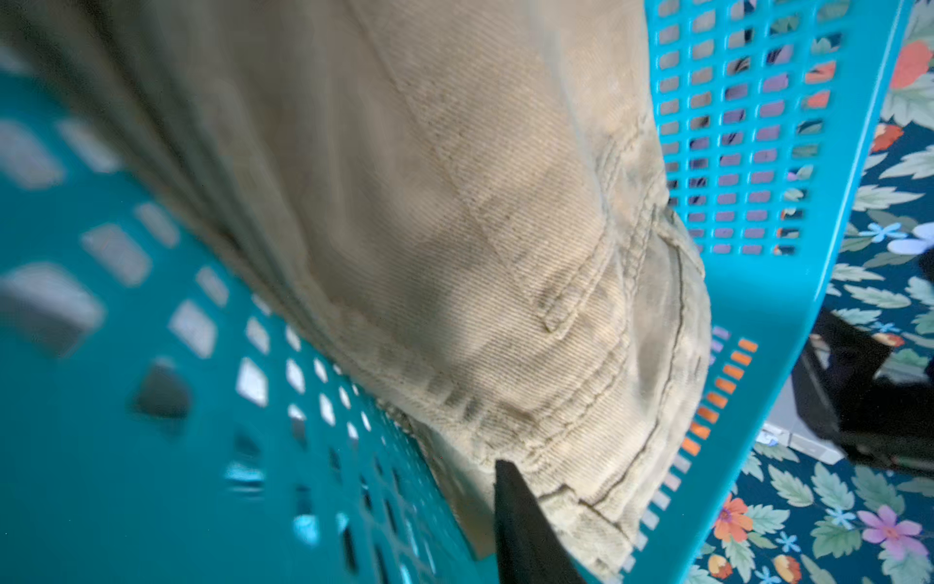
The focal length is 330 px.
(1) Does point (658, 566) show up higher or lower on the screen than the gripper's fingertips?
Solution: In the image, point (658, 566) appears lower than the gripper's fingertips.
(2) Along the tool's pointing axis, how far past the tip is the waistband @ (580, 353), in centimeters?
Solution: Looks like 3.5cm.
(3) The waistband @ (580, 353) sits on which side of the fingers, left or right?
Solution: Right, that's it.
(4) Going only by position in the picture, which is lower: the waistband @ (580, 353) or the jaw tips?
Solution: The jaw tips are lower in the picture.
